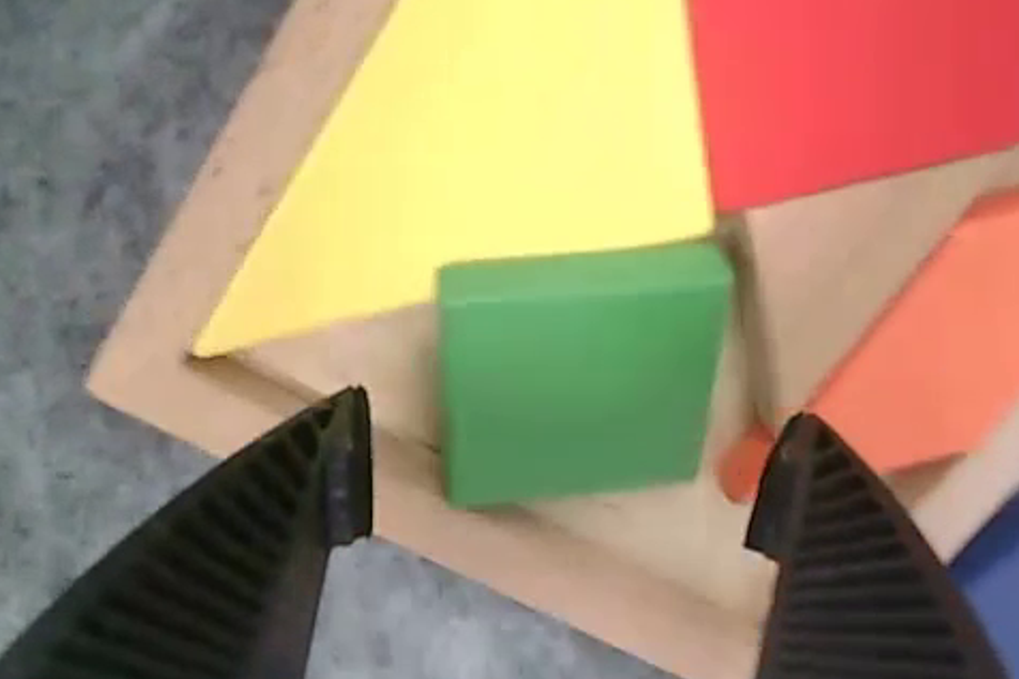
For the green square @ 585,365, the width is 36 millimeters.
